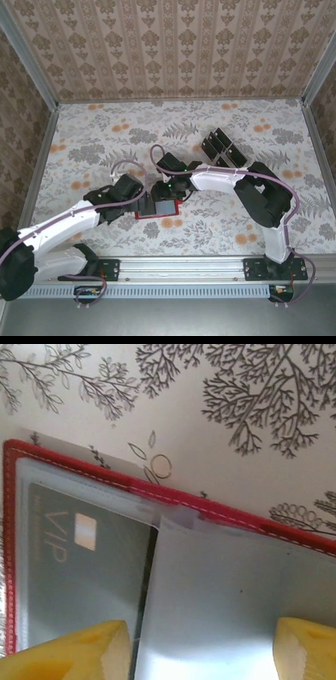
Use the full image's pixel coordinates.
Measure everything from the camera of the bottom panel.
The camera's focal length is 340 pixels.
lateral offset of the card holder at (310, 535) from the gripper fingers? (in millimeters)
27 mm to the right.
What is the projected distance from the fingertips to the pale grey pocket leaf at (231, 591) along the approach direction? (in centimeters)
0.5 cm.
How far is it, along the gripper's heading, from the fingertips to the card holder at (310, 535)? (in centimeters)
0.6 cm.
